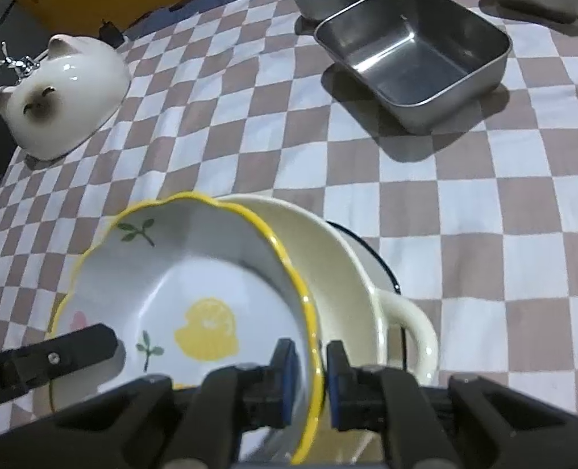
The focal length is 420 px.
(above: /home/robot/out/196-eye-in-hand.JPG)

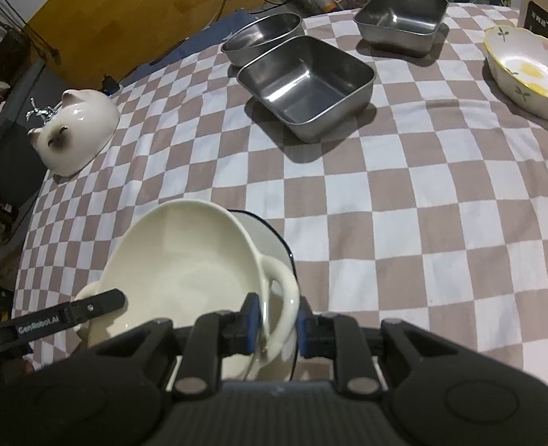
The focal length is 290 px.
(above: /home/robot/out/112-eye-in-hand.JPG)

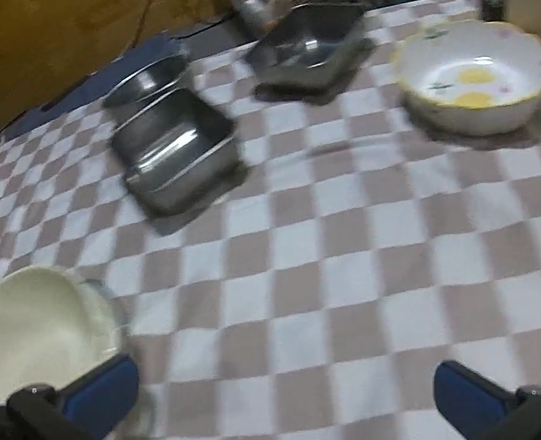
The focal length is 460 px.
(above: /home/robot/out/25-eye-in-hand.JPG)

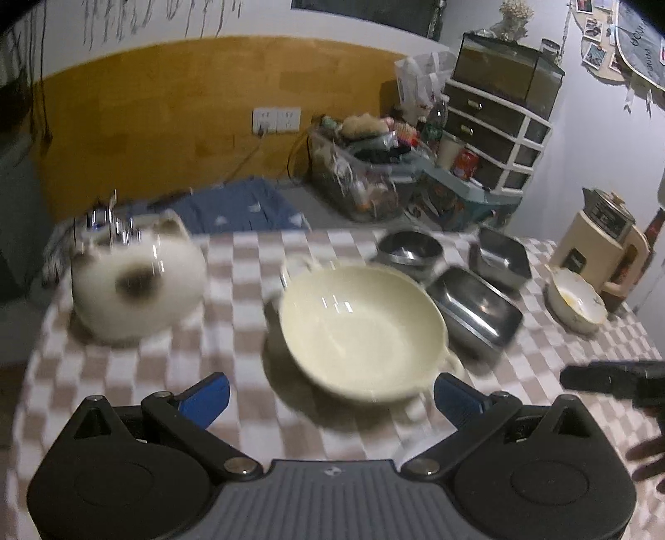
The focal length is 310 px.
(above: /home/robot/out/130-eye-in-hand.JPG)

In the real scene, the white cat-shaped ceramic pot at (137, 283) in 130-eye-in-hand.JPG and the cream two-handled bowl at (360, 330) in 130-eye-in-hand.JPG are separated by 26cm, point to point.
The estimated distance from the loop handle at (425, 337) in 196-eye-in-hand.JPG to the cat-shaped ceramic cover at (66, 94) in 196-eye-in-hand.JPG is 46cm.
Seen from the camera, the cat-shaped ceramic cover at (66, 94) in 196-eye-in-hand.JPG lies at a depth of 42cm.
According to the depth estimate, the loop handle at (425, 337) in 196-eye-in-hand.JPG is 15cm from the camera.
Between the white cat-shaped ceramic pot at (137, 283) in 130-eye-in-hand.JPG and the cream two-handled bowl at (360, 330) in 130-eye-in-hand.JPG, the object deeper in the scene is the cream two-handled bowl.
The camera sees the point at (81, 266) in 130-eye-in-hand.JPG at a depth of 25cm.
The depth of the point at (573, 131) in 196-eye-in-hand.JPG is 24cm.
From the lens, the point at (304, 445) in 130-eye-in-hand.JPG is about 27cm away.
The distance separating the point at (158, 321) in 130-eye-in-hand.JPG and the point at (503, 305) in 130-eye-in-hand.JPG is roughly 45cm.
